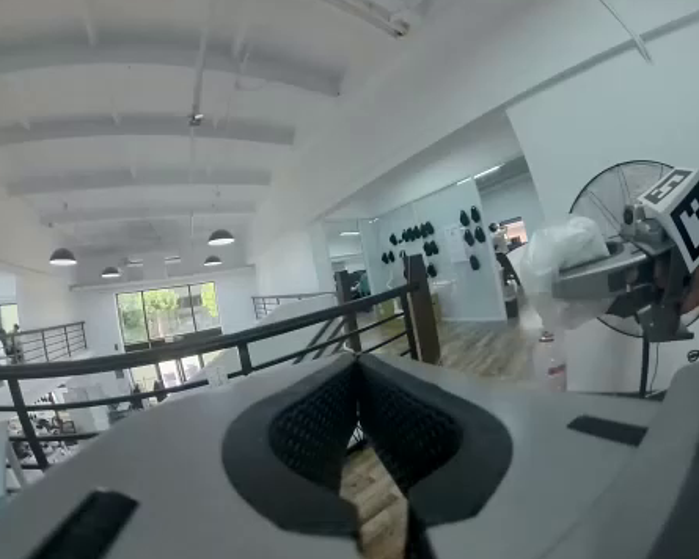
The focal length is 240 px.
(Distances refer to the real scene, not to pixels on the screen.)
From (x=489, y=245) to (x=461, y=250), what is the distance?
49.8 centimetres

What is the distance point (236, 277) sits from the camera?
6.675m

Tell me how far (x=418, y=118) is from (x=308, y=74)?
5.060 ft

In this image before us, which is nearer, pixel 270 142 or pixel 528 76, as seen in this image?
pixel 528 76

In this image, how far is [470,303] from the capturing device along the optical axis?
3788 millimetres

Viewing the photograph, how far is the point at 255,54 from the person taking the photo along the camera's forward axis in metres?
1.728

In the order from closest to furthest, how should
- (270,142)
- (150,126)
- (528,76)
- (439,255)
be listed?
(528,76) → (150,126) → (270,142) → (439,255)

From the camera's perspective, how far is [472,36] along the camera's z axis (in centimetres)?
113.5

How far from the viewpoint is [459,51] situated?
1264 mm

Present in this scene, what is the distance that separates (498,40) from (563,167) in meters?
1.053

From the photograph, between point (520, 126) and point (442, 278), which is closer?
point (520, 126)

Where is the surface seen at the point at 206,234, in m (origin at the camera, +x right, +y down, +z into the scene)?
(-4.035, -1.159, 6.038)

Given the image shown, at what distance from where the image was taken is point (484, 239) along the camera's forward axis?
3.331m

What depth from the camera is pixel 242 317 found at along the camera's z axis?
22.613ft

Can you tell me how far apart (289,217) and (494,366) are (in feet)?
13.020

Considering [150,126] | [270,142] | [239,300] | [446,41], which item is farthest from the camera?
[239,300]

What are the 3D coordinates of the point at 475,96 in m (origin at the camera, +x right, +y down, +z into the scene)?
(0.955, -1.338, 1.326)

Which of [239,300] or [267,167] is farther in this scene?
[239,300]

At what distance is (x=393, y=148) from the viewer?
2.105m

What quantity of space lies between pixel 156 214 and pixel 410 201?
5695 mm

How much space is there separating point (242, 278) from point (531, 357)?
6918 millimetres

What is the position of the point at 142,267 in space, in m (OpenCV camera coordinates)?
(-5.380, -0.117, 5.080)

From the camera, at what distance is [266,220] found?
5.433m
